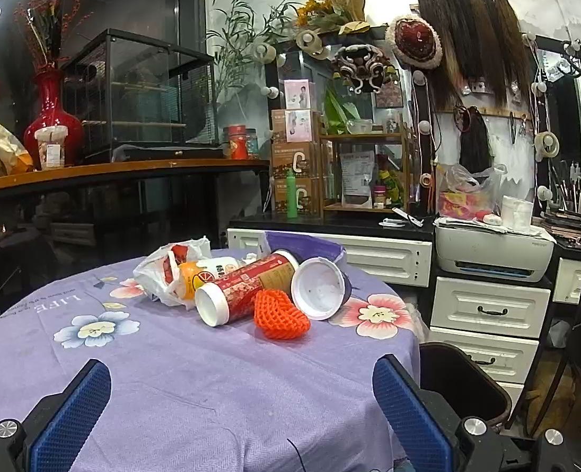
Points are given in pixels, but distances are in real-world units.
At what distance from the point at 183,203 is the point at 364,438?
1735 mm

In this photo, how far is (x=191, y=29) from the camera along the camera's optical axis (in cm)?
158.8

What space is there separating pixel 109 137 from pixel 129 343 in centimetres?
79.7

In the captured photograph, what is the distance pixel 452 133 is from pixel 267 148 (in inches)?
34.62

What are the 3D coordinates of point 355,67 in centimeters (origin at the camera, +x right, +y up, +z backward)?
(29.0, 69.9, -120.8)

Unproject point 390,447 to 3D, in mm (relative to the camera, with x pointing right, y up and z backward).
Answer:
(125, -235, -303)

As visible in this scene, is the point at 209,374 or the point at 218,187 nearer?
the point at 209,374

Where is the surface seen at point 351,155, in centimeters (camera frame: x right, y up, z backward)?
(25.1, 32.7, -128.4)

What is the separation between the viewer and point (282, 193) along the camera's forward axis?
1455 mm

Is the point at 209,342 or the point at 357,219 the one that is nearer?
the point at 209,342

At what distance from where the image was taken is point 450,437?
6.4cm

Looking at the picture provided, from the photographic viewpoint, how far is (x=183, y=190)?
70.59 inches

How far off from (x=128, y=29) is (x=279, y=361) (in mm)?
1800

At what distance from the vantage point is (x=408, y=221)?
3.598 feet

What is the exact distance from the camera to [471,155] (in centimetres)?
115.4

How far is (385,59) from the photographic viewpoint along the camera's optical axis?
3.765ft

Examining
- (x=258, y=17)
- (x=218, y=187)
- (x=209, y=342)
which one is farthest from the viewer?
(x=218, y=187)

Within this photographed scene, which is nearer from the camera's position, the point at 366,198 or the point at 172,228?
the point at 366,198

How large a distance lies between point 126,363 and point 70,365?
78 mm

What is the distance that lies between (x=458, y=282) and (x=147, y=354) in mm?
934

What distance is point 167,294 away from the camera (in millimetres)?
492

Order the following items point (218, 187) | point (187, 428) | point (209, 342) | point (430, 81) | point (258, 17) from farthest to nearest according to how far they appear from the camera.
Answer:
point (218, 187), point (258, 17), point (430, 81), point (209, 342), point (187, 428)

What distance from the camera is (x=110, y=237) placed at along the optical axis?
177.3 cm
